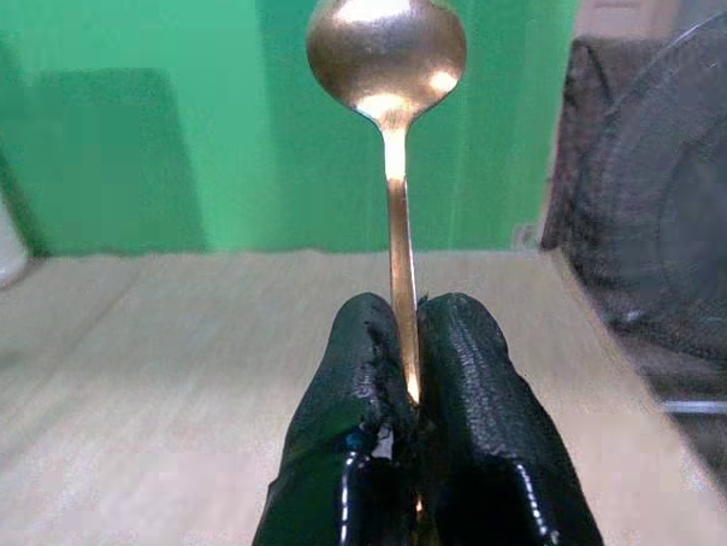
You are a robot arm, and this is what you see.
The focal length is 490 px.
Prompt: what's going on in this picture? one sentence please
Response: a gripper with two black fingers is holding a gold-colored spoon upright above a pale wooden surface, with a green panel behind it.

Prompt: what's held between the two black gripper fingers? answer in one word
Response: spoon

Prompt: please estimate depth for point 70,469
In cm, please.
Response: 27.6

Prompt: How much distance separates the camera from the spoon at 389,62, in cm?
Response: 12.5

